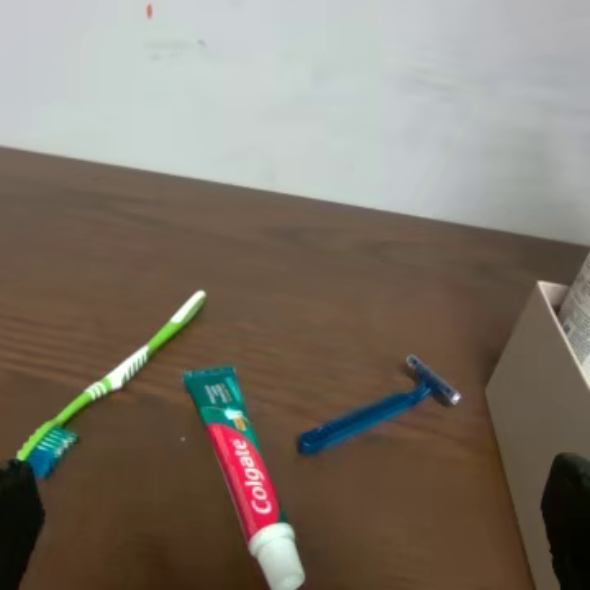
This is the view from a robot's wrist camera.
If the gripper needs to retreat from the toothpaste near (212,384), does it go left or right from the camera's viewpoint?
right
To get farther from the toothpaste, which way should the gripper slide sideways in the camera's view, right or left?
right
